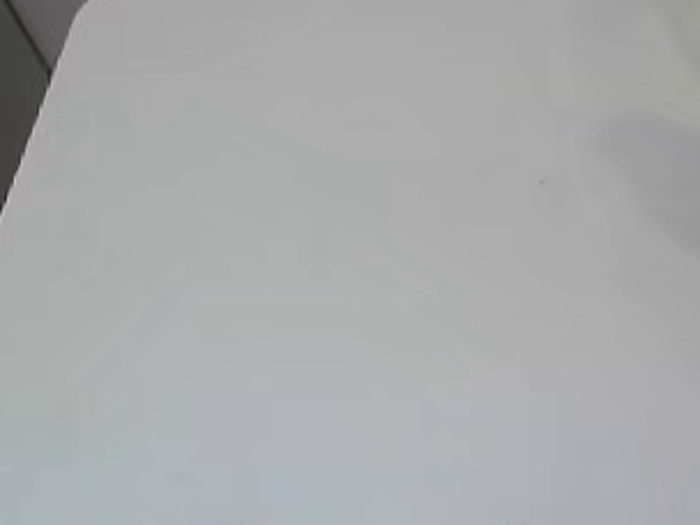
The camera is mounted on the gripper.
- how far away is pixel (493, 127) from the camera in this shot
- 52.3 centimetres.
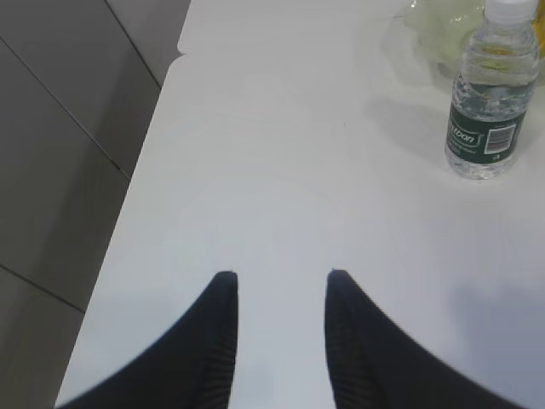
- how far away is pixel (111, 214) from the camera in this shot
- 115.4 centimetres.
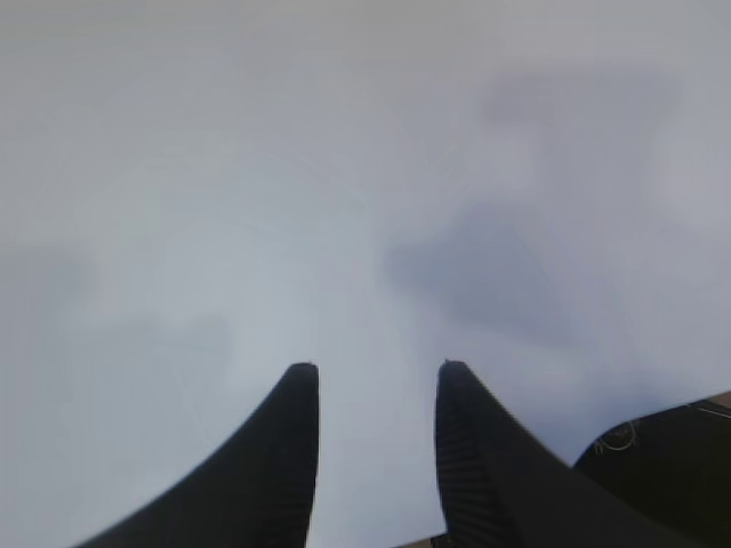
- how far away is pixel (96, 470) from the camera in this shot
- 28.5 centimetres.
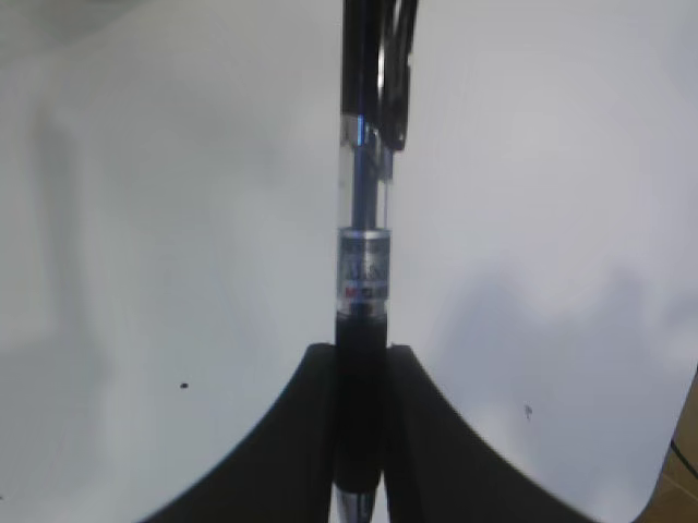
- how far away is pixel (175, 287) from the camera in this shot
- 26.7 centimetres.
